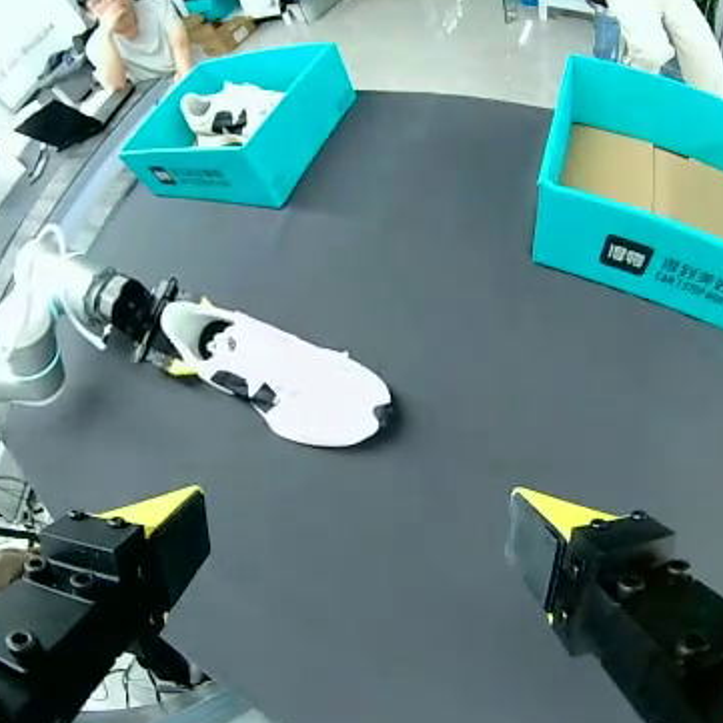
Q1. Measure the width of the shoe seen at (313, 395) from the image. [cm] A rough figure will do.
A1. 9 cm or so.

